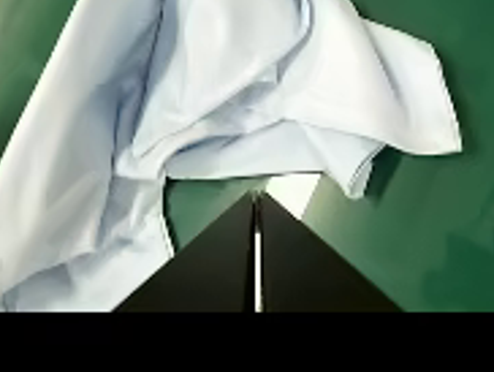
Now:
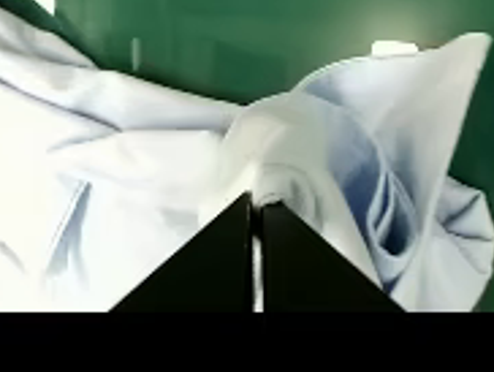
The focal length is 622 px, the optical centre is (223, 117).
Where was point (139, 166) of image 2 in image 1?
[243, 51]
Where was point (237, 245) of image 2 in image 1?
on the gripper
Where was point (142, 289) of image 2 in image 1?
on the gripper
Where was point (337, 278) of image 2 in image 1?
on the gripper
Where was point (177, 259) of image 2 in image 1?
on the gripper
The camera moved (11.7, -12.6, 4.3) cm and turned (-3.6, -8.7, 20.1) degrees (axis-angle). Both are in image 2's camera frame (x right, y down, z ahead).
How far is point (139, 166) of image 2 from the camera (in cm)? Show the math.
Match in image 1: (243, 51)
Lens distortion: small
Without the rotation = (243, 51) rotated by (3.6, 8.7, -20.1) degrees = (306, -9)
Parallax in y = -9 - 166 = -175 px
Pixels from centre = -9 - 117 = -126 px
Depth = (focal length · move down - pixels from centre · move ahead) / parallax = (622 · (-12.6) - (-126) · 4.3) / (-175) = (-7837.2 - (-541.8)) / (-175) = -7295.4 / (-175) = 41.7 cm
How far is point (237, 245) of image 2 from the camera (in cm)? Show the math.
Match in image 1: it moves with the camera, so can't triangulate
Depth ≈ 13.0 cm
